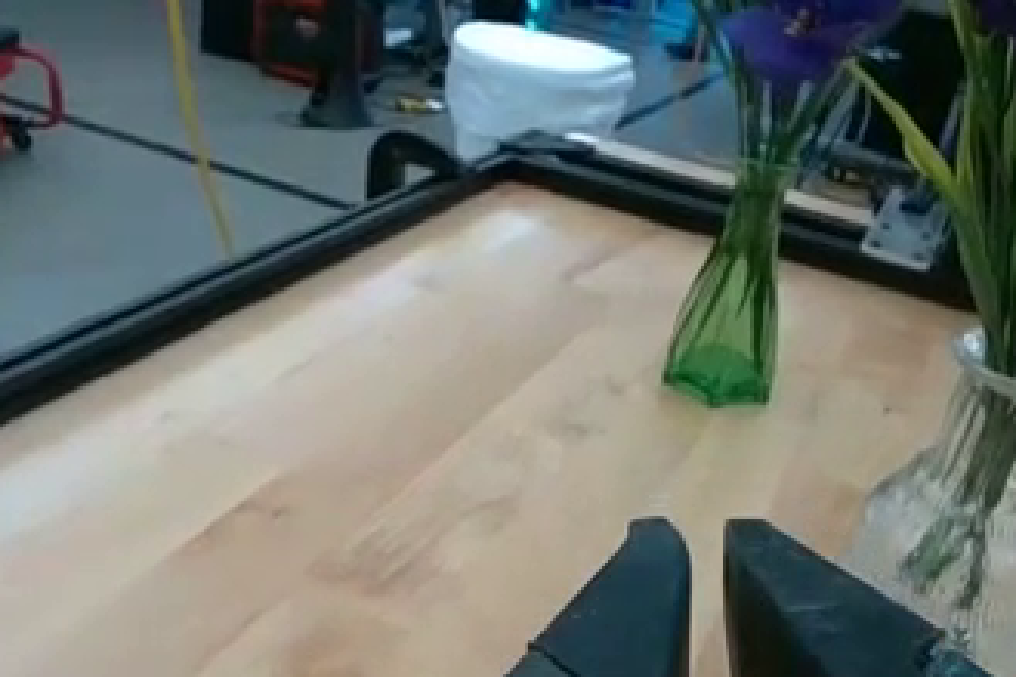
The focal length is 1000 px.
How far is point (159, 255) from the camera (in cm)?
261.7
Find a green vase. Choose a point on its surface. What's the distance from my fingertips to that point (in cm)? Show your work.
Where the fingertips would meet: pixel (700, 580), depth ~ 11.0 cm
Green vase: pixel (717, 369), depth ~ 53.2 cm
Ahead = object depth - fingertip depth = 53.2 - 11.0 = 42.2 cm
Right of the fingertips ~ 4.8 cm
Down from the fingertips ~ -3.8 cm
Straight-line distance = sqrt(ahead**2 + right**2 + down**2) = sqrt(42.2**2 + 4.8**2 + (-3.8)**2) = 42.6 cm
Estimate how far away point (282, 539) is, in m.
0.385
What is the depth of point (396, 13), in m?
4.436
